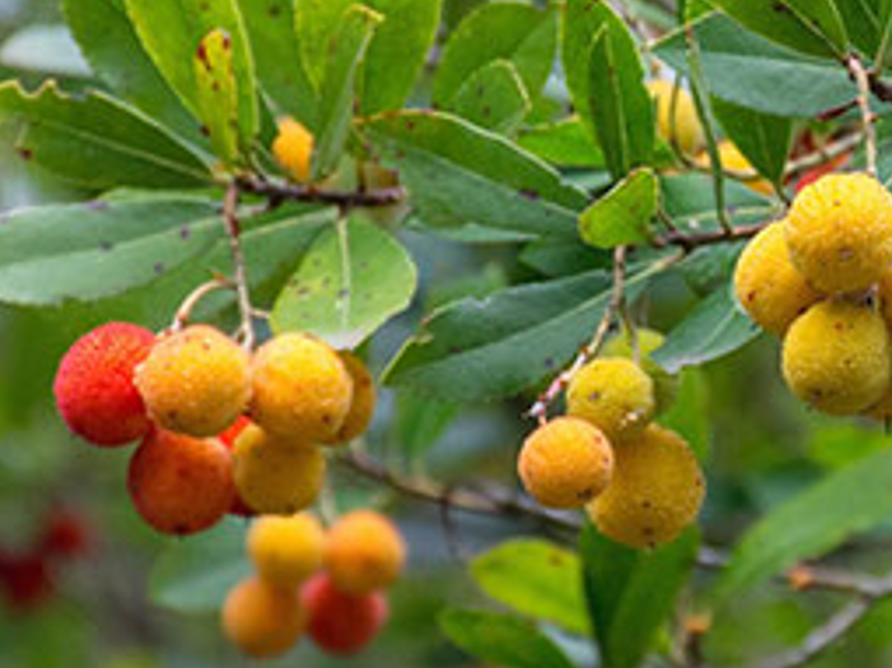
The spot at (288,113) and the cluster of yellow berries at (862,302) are 16.0 cm apart.
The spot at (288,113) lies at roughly 57.8 cm from the camera.
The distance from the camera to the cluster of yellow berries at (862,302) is 46.7 cm.
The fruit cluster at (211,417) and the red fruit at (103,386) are 2.9 cm apart.
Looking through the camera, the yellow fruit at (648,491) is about 50.2 cm away.
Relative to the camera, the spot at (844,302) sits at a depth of 46.6 cm.
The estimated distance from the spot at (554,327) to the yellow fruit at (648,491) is 3.7 cm.
